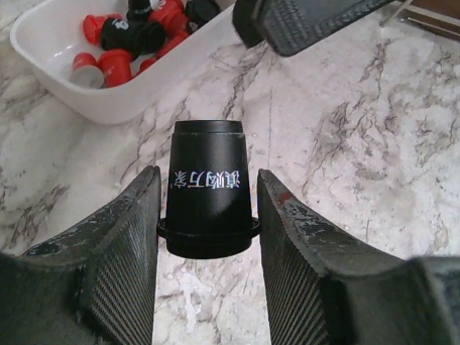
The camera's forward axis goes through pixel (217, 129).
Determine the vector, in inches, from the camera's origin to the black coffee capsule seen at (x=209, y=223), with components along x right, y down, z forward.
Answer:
-0.1, 1.1, 4.8
